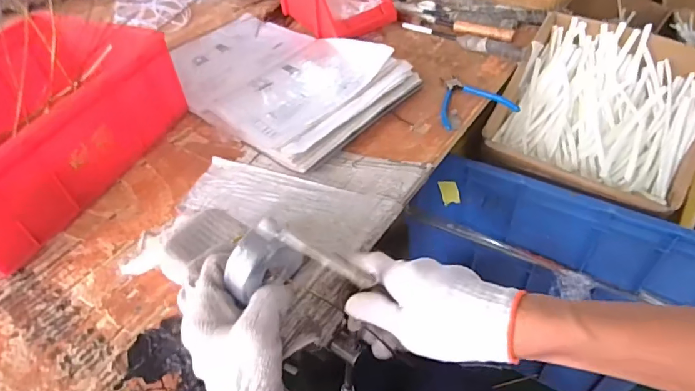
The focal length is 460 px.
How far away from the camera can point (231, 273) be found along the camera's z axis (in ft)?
1.23

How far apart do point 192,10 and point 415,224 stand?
2.401ft

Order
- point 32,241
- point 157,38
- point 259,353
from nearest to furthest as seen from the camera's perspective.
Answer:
point 259,353, point 32,241, point 157,38

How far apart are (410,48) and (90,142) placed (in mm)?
599

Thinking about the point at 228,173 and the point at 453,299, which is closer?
the point at 453,299

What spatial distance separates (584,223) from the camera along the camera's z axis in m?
0.76

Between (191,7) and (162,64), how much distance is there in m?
0.45

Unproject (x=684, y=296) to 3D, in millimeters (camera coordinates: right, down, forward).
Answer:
(547, 164, 743)

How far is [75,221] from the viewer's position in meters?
0.65

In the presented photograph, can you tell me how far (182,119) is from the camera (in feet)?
2.60

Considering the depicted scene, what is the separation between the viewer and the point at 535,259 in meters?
0.86

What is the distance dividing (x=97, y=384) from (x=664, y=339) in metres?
0.52

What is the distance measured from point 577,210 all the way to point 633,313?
479 millimetres

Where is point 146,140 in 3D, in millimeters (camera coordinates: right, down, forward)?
(-325, -89, 741)

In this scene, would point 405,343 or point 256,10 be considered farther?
point 256,10

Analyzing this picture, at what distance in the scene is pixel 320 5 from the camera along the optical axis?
0.88 metres

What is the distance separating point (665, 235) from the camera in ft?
2.27

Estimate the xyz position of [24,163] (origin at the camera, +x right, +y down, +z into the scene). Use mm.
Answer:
(-401, -40, 569)

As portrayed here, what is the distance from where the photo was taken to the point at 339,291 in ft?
1.37

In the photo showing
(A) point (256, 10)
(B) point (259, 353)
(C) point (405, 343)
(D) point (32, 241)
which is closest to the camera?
(B) point (259, 353)

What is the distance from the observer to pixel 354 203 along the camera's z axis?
2.101 ft

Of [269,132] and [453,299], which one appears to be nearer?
[453,299]

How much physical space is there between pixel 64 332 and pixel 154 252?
149 millimetres
